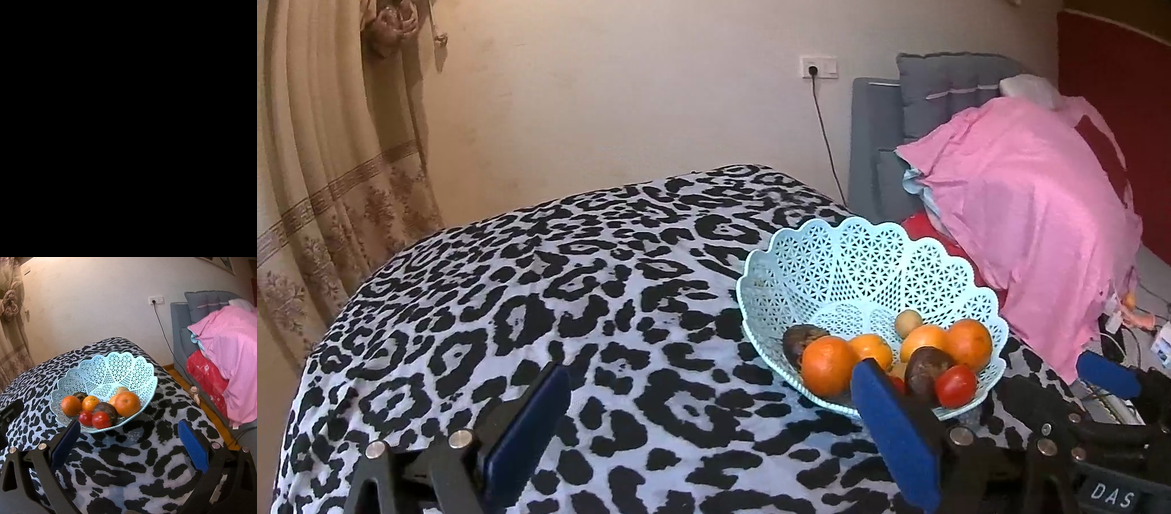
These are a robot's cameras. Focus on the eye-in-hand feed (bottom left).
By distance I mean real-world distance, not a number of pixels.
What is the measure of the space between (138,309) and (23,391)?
1.227m

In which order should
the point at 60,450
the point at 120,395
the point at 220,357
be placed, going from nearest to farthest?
1. the point at 60,450
2. the point at 120,395
3. the point at 220,357

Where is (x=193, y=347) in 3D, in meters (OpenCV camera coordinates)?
(0.668, -0.391, 1.092)

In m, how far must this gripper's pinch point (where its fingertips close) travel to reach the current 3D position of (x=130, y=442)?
0.070

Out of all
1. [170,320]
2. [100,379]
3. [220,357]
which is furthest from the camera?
[170,320]

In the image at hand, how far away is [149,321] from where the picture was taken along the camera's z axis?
1.185m

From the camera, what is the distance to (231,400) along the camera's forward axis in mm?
642

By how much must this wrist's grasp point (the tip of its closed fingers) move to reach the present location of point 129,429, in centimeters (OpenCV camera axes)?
(0.2, 3.7, 6.7)

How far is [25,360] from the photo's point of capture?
1000 mm

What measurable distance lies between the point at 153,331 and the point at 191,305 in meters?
0.541

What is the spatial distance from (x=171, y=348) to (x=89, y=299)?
1.107 meters

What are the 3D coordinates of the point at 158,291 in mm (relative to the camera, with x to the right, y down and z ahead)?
(326, -1027, 997)

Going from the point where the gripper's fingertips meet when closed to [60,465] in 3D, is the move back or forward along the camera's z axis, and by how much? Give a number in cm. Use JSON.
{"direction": "back", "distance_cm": 6.8}

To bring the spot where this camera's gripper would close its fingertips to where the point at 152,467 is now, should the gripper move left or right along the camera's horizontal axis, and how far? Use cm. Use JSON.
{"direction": "right", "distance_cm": 3.2}

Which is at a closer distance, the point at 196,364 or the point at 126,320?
the point at 196,364

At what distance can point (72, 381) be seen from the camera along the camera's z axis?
0.278m

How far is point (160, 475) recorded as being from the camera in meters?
0.121

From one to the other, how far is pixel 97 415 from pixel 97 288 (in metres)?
1.258

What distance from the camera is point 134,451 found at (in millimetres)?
162

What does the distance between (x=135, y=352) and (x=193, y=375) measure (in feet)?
3.030

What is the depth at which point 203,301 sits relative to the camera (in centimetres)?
87.8

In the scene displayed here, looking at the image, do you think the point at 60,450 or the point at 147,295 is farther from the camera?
the point at 147,295

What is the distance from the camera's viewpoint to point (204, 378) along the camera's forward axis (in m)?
0.931

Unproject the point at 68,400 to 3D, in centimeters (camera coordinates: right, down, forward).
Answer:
(-10.7, 2.7, 19.7)

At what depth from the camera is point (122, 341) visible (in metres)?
0.531

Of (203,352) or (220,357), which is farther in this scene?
(203,352)

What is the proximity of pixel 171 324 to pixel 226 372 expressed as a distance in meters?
0.852
